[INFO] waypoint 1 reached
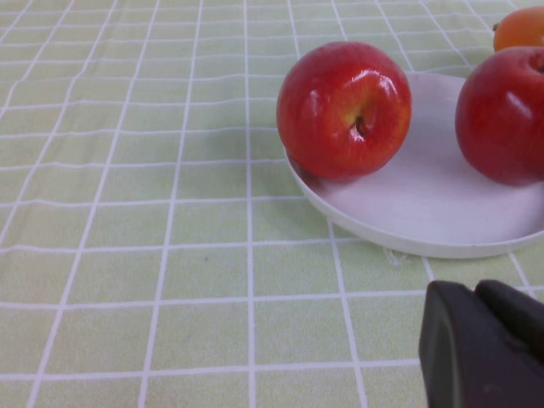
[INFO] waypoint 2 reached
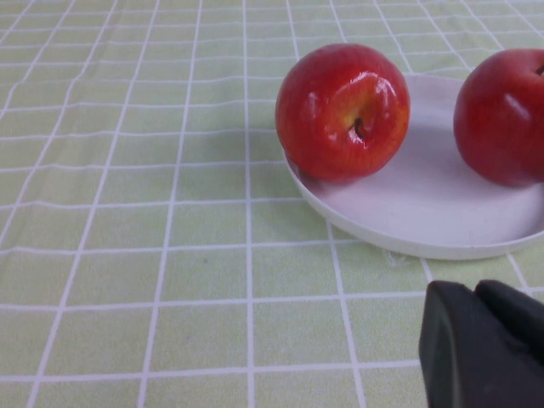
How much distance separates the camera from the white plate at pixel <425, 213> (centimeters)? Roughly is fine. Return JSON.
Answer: {"estimate_cm": 31}
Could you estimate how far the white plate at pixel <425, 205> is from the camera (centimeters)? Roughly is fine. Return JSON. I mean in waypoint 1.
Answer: {"estimate_cm": 31}
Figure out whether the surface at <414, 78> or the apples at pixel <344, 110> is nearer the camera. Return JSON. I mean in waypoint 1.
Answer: {"estimate": "apples at pixel <344, 110>"}
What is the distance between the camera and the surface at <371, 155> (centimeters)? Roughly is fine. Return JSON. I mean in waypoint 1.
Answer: {"estimate_cm": 29}
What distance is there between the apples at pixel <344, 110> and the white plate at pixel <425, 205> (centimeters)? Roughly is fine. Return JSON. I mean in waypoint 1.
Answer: {"estimate_cm": 8}
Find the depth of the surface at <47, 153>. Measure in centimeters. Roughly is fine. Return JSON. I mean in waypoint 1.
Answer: {"estimate_cm": 36}
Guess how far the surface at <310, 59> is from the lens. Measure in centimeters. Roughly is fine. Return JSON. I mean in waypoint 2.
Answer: {"estimate_cm": 30}
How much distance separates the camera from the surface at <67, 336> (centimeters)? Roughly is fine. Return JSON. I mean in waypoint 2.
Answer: {"estimate_cm": 25}
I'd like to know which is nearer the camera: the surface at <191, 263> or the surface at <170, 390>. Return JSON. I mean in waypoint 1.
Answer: {"estimate": "surface at <170, 390>"}
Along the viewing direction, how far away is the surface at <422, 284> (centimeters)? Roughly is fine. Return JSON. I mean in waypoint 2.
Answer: {"estimate_cm": 27}
